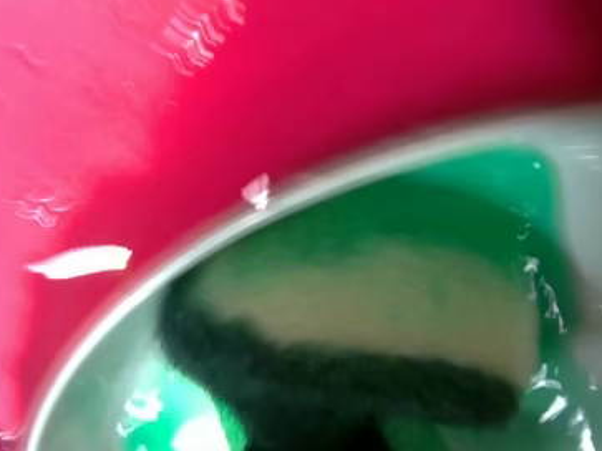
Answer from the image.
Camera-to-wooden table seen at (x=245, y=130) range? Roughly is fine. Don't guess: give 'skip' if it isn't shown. skip
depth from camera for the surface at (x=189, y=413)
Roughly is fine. 0.10 m
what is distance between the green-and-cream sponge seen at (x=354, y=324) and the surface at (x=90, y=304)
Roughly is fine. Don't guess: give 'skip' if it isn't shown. 0.05 m
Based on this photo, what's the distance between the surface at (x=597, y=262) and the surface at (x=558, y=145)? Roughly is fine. 0.02 m
